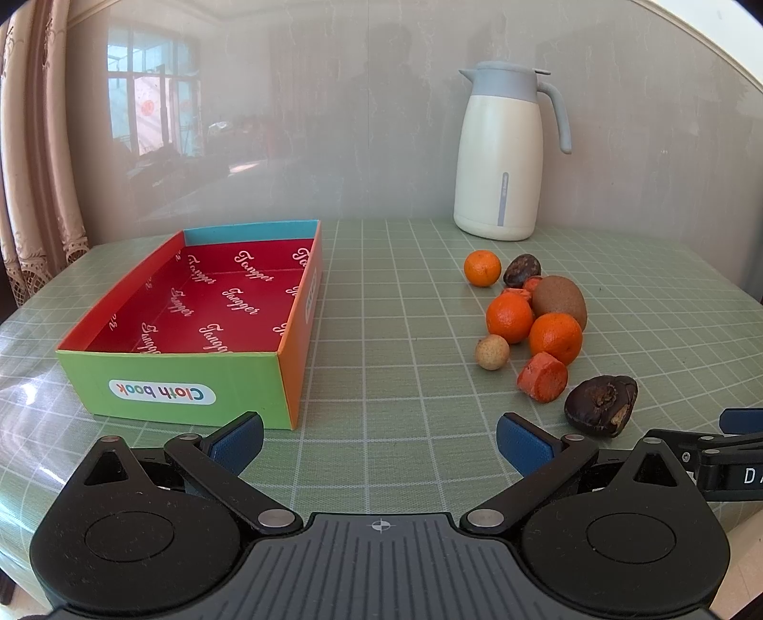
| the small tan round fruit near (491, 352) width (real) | 2.6 cm |
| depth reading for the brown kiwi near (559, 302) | 26.5 cm |
